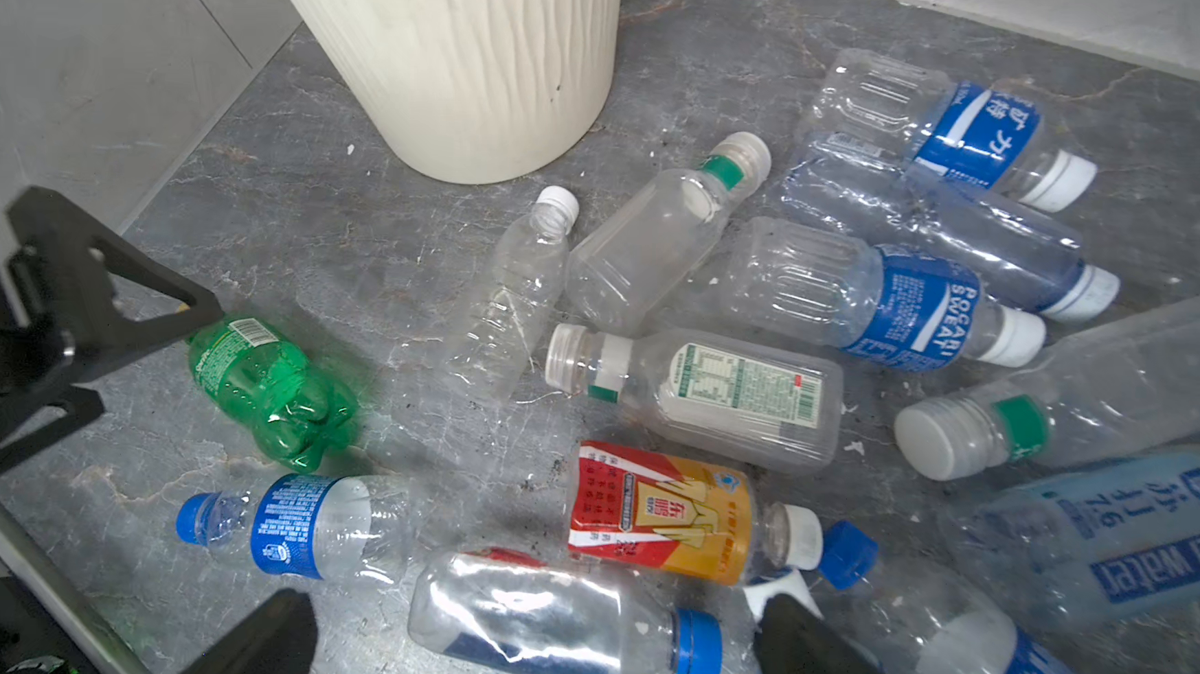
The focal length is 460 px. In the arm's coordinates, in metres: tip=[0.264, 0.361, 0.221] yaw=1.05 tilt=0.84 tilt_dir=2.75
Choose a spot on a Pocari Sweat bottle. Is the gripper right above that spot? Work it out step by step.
Pocari Sweat bottle: at (973, 132)
Going straight down, the gripper lands at: (573, 565)
Error right in the image ≈ 0.251 m
Error up in the image ≈ 0.227 m
Image right, in the arm's axes = (cos(yaw), sin(yaw)) = (cos(1.05), sin(1.05)) = (0.498, 0.867)
Image up, in the arm's axes = (-sin(yaw), cos(yaw)) = (-0.867, 0.498)
Move = error right × image right + error up × image up = 0.251 × (0.498, 0.867) + 0.227 × (-0.867, 0.498) = (-0.072, 0.331) m
Goal = tip + move = (0.264, 0.361) + (-0.072, 0.331) = (0.192, 0.692) m
Distance to move = √((-0.072)² + 0.331²) = 0.339 m
Lined up (within 0.02 m)? 0.339 ≥ 0.02, so no
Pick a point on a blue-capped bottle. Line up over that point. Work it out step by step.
Blue-capped bottle: at (319, 527)
Going straight down, the gripper lands at: (573, 565)
Error right in the image ≈ -0.141 m
Error up in the image ≈ 0.019 m
Image right, in the arm's axes = (cos(yaw), sin(yaw)) = (cos(1.05), sin(1.05)) = (0.498, 0.867)
Image up, in the arm's axes = (-sin(yaw), cos(yaw)) = (-0.867, 0.498)
Move = error right × image right + error up × image up = -0.141 × (0.498, 0.867) + 0.019 × (-0.867, 0.498) = (-0.087, -0.113) m
Goal = tip + move = (0.264, 0.361) + (-0.087, -0.113) = (0.177, 0.248) m
Distance to move = √((-0.087)² + (-0.113)²) = 0.143 m
Already lined up (within 0.02 m)? 0.143 ≥ 0.02, so no
